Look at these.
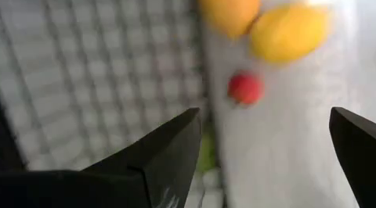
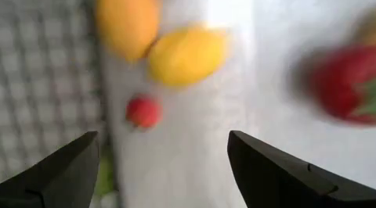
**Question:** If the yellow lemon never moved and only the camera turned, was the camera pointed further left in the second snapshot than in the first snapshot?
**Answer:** No

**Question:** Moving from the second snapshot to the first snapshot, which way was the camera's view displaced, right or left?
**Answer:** Left

